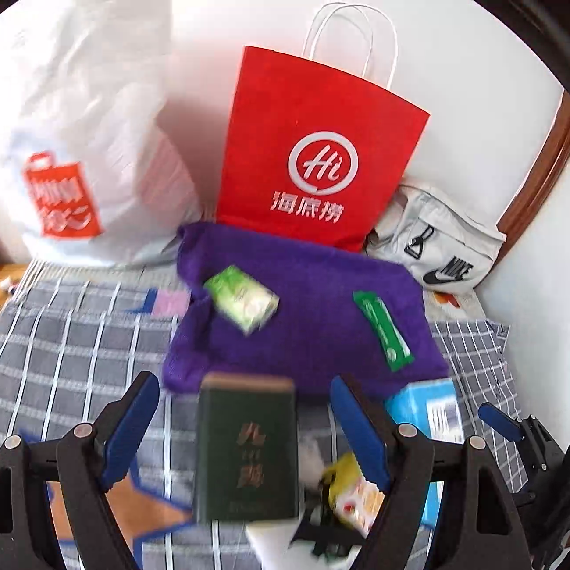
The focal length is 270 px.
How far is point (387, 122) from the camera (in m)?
0.220
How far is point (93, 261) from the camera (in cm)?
29.4
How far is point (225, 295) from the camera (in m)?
0.293
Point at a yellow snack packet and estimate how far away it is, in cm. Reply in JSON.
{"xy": [350, 495], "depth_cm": 18.0}
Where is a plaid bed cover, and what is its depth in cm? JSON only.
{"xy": [73, 342], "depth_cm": 25.2}
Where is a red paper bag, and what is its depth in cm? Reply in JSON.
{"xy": [315, 153], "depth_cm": 26.3}
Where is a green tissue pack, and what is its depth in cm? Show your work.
Position in the image: (243, 297)
Edge pixels: (215, 275), (267, 320)
Size in pixels = √((267 − 215)² + (320 − 275)²) = 69 px
Actual size ≈ 7.9 cm
Distance from the camera = focal length × actual size ÷ size in pixels = 270 × 7.9 ÷ 69 = 30.9 cm
